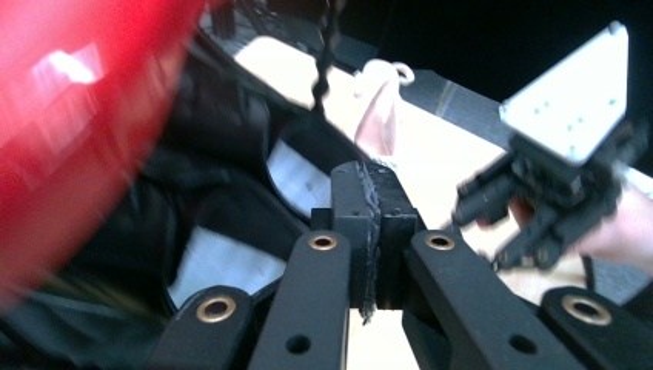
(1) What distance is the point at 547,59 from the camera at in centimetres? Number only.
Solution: 116.5
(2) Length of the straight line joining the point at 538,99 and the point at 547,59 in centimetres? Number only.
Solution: 122.8
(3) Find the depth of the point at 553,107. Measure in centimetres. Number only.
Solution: 19.2
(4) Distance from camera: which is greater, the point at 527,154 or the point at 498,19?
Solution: point at 498,19
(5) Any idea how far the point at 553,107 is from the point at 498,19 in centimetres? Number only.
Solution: 117.2
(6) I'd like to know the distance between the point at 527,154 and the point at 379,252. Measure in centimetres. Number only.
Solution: 17.2
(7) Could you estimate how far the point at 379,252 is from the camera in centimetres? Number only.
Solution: 8.4
